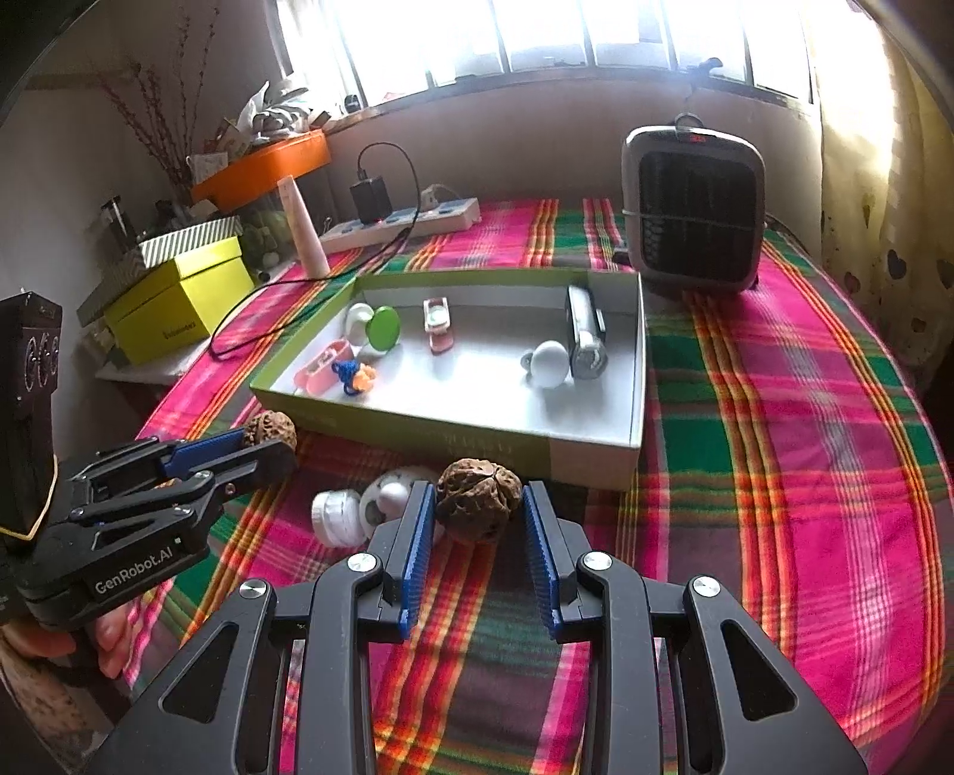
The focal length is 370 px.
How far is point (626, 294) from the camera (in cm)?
23.4
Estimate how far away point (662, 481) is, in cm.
15.5
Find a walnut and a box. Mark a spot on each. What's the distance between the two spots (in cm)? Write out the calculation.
Walnut: pixel (478, 496), depth ~ 10.7 cm
Box: pixel (462, 402), depth ~ 21.9 cm
Difference in the image plane ~ 2.9 cm
Depth difference = 21.9 - 10.7 = 11.2 cm
Straight-line distance = sqrt(difference in the image plane**2 + depth difference**2) = sqrt(2.9**2 + 11.2**2) = 11.6 cm
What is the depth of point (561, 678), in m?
0.11
